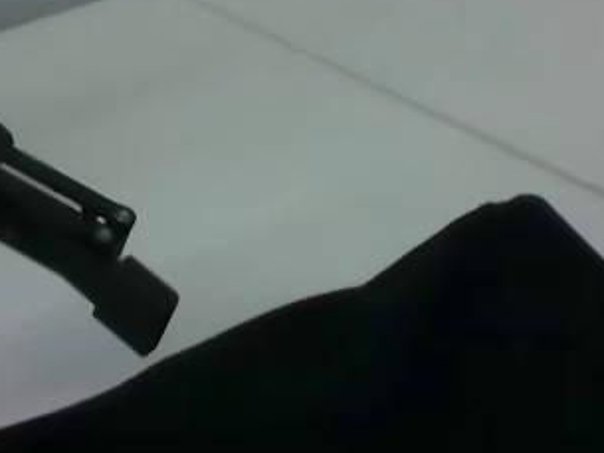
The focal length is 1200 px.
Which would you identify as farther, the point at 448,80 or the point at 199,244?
the point at 448,80

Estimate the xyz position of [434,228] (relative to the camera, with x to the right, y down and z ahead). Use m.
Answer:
(0.055, 0.001, 0.510)

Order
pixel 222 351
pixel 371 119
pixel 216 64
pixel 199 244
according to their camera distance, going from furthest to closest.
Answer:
1. pixel 216 64
2. pixel 371 119
3. pixel 199 244
4. pixel 222 351

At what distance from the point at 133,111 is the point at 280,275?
0.622ft

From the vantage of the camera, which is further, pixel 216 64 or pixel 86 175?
pixel 216 64

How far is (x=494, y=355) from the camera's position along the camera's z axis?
43.2 cm

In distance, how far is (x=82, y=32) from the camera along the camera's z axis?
2.456ft

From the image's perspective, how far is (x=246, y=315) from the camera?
0.470m

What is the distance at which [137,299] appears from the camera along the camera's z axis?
0.336 meters

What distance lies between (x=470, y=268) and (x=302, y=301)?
6.6cm

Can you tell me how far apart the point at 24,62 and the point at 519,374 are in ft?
1.351

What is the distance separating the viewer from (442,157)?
0.560m

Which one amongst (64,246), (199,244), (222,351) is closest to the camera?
(64,246)

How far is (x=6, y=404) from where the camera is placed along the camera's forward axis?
0.439m

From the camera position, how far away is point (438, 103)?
0.604m

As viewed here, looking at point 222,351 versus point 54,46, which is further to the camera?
point 54,46

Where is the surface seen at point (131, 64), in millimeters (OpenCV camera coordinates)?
(-100, -96, 697)

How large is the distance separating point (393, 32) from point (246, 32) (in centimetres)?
9.0

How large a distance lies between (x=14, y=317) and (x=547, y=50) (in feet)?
1.051

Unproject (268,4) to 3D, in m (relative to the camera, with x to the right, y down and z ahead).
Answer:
(-0.021, -0.139, 0.748)

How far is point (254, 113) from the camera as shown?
621 mm

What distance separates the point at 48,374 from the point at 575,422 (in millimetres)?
190

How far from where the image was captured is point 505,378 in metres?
0.420
